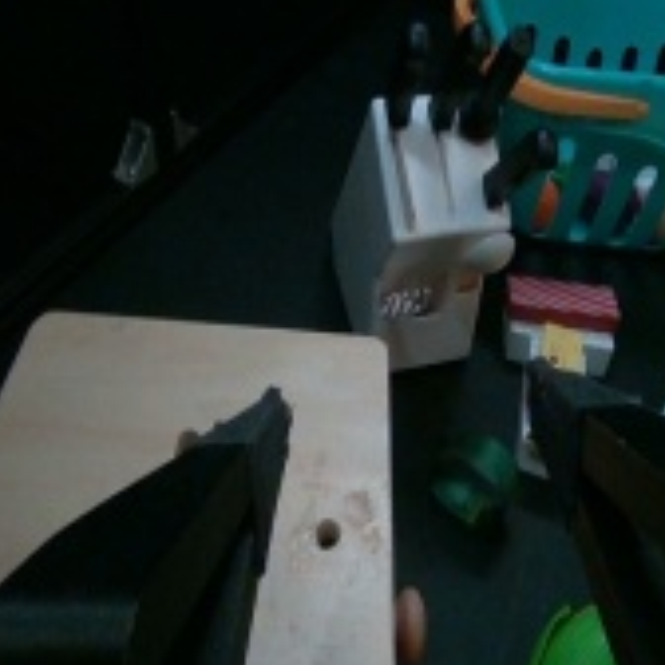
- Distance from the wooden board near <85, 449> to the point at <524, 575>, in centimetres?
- 20cm
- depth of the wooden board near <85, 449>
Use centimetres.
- 22cm
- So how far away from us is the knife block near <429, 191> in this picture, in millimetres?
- 301mm
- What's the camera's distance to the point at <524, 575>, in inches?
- 12in
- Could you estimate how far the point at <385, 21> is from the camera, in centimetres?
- 63cm
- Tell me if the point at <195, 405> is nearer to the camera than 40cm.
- Yes
